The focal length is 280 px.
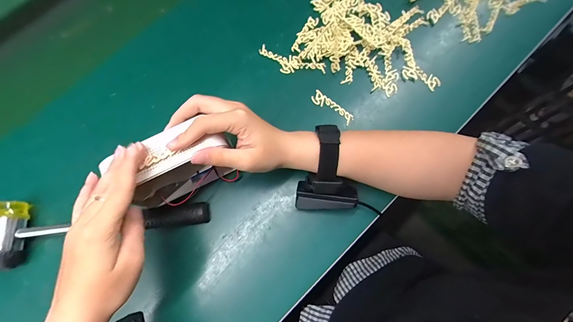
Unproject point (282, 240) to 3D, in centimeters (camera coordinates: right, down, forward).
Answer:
(-0.5, 9.7, 34.0)

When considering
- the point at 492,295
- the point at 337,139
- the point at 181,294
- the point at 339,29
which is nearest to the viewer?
the point at 492,295

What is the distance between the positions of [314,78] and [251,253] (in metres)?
0.253

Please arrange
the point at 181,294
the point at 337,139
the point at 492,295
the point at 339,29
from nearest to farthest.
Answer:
the point at 492,295
the point at 337,139
the point at 181,294
the point at 339,29

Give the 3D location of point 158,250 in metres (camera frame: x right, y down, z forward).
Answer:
(-0.173, 0.121, 0.376)

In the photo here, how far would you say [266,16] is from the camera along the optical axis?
0.434 m

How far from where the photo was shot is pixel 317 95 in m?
0.388

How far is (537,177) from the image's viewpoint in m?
0.228

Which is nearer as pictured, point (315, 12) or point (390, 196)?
point (390, 196)

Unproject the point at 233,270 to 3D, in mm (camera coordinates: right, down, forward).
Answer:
(-64, 132, 335)

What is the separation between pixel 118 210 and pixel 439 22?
0.483 metres

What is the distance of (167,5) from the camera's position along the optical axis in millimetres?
465

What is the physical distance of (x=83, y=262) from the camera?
216 millimetres

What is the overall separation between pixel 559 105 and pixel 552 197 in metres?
0.289

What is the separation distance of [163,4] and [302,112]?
1.021 feet

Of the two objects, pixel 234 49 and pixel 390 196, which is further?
pixel 234 49

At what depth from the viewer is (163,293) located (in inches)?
14.24

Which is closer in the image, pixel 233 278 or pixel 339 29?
pixel 233 278

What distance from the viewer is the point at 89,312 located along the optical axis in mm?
218

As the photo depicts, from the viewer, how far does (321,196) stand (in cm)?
31.5

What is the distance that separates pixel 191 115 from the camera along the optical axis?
0.937 ft

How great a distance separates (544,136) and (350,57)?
35.6cm
